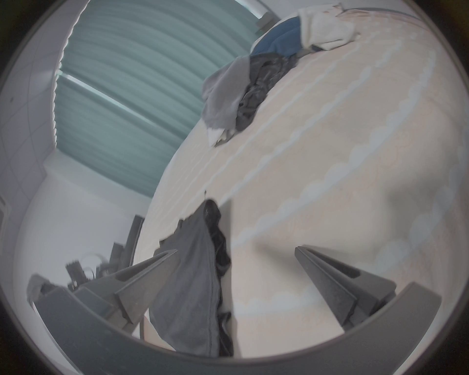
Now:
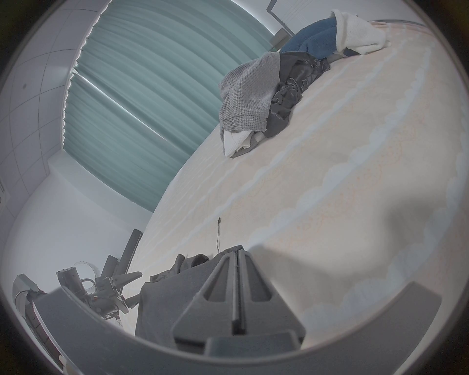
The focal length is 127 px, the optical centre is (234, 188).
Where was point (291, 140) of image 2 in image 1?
[249, 136]
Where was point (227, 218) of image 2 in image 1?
[209, 190]
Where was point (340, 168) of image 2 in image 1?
[266, 157]
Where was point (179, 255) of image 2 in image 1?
[180, 220]
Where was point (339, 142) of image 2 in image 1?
[271, 139]
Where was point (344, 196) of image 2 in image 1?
[263, 173]
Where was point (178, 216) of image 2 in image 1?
[177, 195]
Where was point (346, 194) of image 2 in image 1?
[264, 171]
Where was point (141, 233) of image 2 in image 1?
[142, 218]
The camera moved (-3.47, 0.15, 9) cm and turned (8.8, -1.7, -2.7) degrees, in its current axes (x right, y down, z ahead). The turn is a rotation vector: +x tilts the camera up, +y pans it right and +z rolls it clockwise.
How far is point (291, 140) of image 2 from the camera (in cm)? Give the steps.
In image 1: (249, 136)
Lens distortion: too large to triangulate
Depth ≈ 15.2 cm
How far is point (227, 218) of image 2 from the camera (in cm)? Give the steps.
In image 1: (209, 190)
Lens distortion: small
Without the rotation = (209, 190) rotated by (-8.8, 1.7, 2.7) degrees = (212, 209)
Parallax in x = 212 - 227 = -15 px
Pixels from centre = 212 - 234 = -22 px
Depth = (focal length × move right - pixels from centre × move ahead) / parallax = (127 × (-3.47) - (-22) × 9) / (-15) = (-440.69 - (-198)) / (-15) = -242.69 / (-15) = 16.2 cm
